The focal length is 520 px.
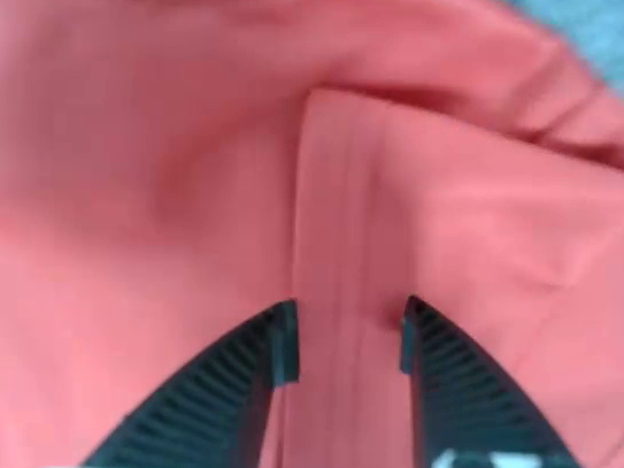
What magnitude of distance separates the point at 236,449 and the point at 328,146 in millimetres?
68

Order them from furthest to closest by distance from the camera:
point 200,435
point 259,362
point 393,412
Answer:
point 393,412 → point 259,362 → point 200,435

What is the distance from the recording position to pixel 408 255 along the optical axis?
0.416 feet

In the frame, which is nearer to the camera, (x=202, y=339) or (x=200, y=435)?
(x=200, y=435)

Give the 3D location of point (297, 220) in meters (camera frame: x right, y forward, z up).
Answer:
(-0.004, 0.129, 0.003)

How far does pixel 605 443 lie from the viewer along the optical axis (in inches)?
5.13

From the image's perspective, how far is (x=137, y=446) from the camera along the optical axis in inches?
3.35

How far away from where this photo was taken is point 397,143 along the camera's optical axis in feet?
0.387

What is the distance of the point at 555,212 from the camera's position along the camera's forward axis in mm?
119

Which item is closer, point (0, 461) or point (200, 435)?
point (200, 435)

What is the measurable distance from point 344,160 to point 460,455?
0.069m

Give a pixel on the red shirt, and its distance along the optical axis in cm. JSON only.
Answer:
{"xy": [136, 181], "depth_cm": 13.1}

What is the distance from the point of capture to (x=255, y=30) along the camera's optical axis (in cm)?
11.6

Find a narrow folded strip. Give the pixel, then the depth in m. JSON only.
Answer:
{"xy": [348, 216], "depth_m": 0.125}

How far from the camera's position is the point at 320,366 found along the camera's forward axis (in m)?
0.138

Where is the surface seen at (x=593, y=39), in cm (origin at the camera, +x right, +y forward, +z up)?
(6.5, 11.7, 4.5)

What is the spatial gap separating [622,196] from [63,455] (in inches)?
6.37

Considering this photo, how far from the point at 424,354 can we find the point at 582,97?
0.067m

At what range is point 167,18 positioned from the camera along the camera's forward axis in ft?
0.393
